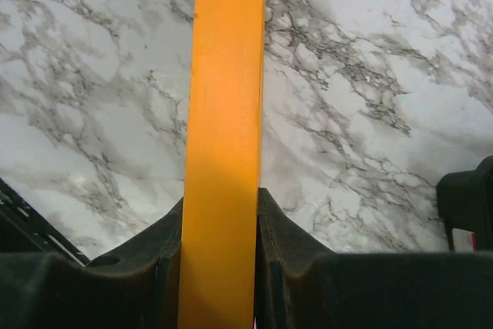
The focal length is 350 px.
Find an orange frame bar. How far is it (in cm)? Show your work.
Pixel: (215, 327)
Edge pixels: (187, 146), (259, 149)
Size in the image = sqrt((259 - 187)**2 + (149 - 146)**2) = 72 px
Physical size ~ 1.9 cm
Depth = focal length * physical size / size in the image = 350 * 1.9 / 72 = 9.2 cm
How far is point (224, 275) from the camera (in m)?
0.09
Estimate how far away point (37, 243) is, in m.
0.41
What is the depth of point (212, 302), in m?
0.09
